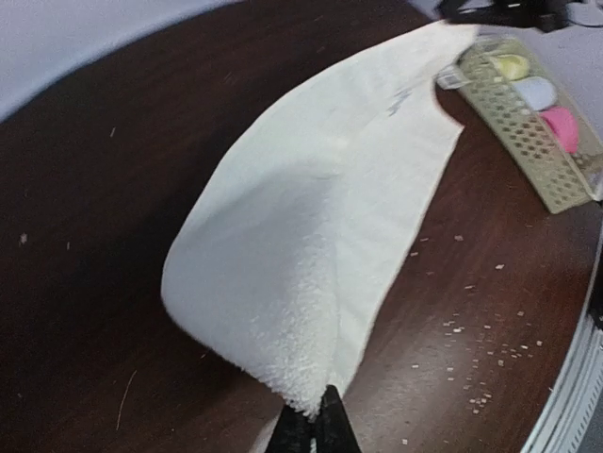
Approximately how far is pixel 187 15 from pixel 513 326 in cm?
59.1

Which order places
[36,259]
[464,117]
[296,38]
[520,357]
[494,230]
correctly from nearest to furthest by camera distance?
[36,259], [520,357], [494,230], [296,38], [464,117]

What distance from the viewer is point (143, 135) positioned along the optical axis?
27.9 cm

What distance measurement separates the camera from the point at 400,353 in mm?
269

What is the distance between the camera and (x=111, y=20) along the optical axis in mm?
291

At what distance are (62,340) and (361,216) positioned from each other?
0.295 m

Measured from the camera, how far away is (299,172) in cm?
26.8

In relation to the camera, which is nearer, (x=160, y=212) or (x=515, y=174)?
(x=160, y=212)

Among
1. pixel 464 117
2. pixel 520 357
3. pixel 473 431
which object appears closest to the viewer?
pixel 473 431

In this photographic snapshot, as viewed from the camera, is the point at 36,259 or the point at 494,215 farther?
the point at 494,215

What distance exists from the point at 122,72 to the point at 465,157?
446 mm

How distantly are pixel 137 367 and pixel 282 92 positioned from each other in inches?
12.33

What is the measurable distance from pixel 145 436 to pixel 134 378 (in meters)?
0.049

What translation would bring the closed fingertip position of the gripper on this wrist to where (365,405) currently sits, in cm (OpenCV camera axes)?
(4.7, 9.3, 15.2)

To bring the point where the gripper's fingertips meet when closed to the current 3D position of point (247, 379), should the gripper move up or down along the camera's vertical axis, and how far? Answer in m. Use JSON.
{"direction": "down", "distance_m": 0.061}

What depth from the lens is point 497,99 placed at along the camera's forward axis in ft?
1.247

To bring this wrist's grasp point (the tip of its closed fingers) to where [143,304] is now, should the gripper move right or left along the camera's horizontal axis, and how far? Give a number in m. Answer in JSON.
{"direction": "left", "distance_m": 0.136}

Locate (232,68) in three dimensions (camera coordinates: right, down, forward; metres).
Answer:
(-0.092, -0.199, 0.334)

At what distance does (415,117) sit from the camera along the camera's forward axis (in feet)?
1.221

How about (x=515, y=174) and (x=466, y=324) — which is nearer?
(x=466, y=324)

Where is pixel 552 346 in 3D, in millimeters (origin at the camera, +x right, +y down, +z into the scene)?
(319, 145, 315)

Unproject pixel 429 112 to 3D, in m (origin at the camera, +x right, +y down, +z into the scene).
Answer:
(0.162, -0.166, 0.386)

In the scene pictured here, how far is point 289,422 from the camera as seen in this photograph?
7.2 cm

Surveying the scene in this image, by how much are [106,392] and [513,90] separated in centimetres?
57.7

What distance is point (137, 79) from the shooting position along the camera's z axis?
0.299 meters

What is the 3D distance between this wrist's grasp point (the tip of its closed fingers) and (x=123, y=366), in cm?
19.7

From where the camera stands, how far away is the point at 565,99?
42.2 centimetres
